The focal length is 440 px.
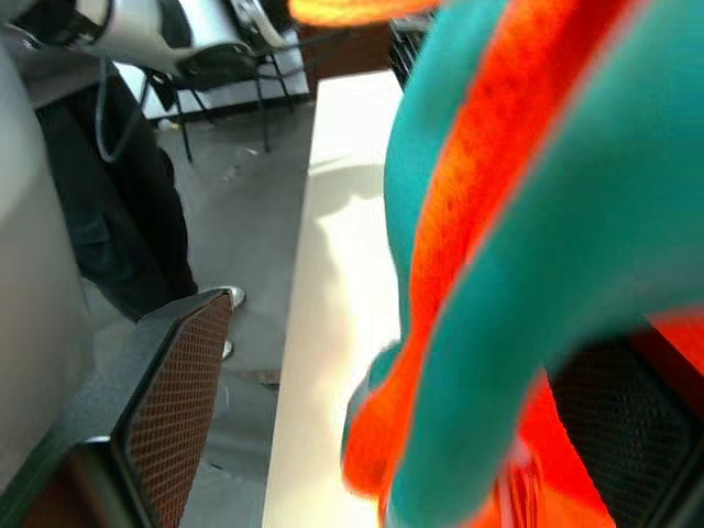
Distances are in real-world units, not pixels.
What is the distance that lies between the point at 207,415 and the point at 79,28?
31.2 centimetres

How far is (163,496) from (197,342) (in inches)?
1.00

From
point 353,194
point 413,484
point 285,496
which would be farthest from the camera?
point 353,194

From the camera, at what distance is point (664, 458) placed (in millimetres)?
62

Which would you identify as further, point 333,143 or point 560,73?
point 333,143

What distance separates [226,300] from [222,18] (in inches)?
12.89

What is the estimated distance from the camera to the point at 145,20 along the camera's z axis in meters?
0.314

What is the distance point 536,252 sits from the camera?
59 millimetres

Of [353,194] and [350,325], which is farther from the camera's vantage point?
[353,194]

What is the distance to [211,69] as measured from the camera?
0.352 meters

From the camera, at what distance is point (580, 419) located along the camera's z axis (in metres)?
0.080

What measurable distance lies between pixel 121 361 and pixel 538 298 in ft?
0.208

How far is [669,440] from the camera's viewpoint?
2.41 inches

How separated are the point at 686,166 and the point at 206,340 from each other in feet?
0.263

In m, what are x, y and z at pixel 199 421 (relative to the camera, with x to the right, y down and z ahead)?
(-0.027, 0.029, 0.078)

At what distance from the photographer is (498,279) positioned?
61 millimetres

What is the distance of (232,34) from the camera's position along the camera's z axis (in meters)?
0.345

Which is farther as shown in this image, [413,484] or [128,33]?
[128,33]

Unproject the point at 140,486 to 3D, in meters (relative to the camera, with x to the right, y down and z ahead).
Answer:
(-0.029, 0.031, 0.060)

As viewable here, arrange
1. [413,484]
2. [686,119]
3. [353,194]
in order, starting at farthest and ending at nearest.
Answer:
[353,194]
[413,484]
[686,119]

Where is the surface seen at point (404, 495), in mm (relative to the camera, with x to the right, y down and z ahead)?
(11, 44, 82)

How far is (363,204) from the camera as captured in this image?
42.2cm
